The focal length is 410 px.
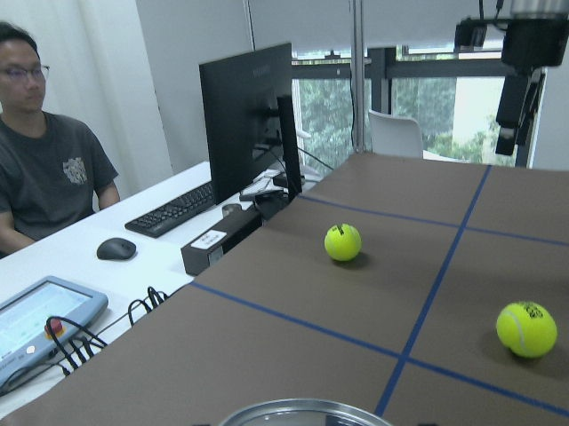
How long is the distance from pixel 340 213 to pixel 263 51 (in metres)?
0.477

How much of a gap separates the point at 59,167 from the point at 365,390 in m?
1.365

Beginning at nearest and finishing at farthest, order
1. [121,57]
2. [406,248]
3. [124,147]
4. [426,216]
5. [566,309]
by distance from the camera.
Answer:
[566,309] → [406,248] → [426,216] → [121,57] → [124,147]

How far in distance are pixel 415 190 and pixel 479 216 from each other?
0.186m

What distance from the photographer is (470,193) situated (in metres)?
0.988

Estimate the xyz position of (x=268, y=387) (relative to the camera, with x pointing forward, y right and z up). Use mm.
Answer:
(530, -21, -222)

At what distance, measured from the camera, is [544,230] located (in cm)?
81.1

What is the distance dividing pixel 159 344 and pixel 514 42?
64.5cm

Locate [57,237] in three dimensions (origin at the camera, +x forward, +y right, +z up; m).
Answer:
(1.205, -0.664, -0.066)

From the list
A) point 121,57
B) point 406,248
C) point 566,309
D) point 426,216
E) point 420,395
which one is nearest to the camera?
point 420,395

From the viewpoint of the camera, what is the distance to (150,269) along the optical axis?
1.000 meters

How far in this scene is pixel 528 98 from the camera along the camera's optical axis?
21.13 inches

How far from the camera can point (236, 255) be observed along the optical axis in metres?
0.828

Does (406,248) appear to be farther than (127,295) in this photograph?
No

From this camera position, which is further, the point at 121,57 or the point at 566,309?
the point at 121,57

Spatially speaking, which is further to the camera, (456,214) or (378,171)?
(378,171)

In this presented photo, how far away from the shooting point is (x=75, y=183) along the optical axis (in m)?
1.507

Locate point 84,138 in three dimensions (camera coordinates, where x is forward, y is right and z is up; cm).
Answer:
(153.9, -74.5, 28.4)

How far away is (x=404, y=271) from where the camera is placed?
731mm

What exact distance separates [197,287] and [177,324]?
0.097m

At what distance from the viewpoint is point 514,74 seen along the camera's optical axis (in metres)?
0.520

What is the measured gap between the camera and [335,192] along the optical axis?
41.97 inches

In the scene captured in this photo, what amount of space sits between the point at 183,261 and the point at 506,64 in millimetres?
729
